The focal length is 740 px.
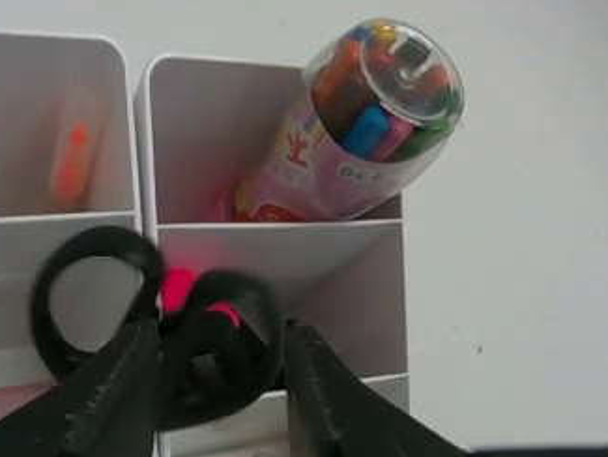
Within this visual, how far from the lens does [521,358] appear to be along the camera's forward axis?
1.386 feet

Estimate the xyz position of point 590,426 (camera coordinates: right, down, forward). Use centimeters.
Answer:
(16.2, 11.2, 42.3)

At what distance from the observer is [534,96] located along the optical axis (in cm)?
55.5

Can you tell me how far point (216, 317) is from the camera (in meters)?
0.220

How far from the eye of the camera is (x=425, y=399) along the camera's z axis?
37.7 cm

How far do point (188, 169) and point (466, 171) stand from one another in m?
0.251

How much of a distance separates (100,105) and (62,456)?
0.528 ft

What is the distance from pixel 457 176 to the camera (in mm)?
472

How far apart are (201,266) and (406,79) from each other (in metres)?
0.091

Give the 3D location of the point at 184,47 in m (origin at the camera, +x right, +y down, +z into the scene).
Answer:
(-0.068, -0.102, 0.414)

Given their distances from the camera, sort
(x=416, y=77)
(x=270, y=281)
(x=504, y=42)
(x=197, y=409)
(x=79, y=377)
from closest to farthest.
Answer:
1. (x=79, y=377)
2. (x=197, y=409)
3. (x=416, y=77)
4. (x=270, y=281)
5. (x=504, y=42)

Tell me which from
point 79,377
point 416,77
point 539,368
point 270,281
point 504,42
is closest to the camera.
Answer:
point 79,377

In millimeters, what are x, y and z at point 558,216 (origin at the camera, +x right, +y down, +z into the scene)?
(169, -8, 501)

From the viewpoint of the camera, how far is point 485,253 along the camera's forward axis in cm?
45.1

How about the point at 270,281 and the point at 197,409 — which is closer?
the point at 197,409

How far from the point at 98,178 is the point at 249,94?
2.28 inches

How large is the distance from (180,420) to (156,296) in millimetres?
38

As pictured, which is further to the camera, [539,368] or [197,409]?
[539,368]

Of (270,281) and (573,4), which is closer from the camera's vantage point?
(270,281)

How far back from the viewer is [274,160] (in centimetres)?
24.7

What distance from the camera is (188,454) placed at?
0.991 feet

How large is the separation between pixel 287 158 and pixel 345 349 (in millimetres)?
90

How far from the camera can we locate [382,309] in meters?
0.274
